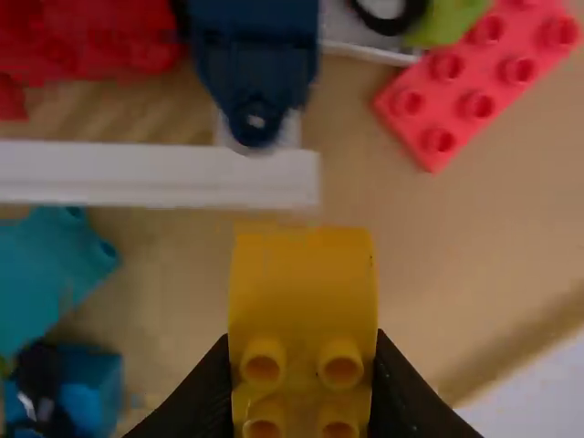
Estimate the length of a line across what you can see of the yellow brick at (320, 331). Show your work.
Actual span ≈ 3.1 cm
Edge pixels: (228, 328), (376, 334)
Span in the image = √((376 - 228)² + (334 - 328)²) = 148 px
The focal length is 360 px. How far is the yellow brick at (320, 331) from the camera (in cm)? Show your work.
Depth = focal length × actual span / span in the image = 360 × 3.1 / 148 = 7.5 cm
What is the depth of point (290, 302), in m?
0.07
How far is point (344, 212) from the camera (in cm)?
13.4
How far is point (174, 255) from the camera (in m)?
0.14
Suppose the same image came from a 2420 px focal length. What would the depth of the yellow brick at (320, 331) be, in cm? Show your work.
Depth = focal length × actual span / span in the image = 2420 × 3.1 / 148 = 50.7 cm
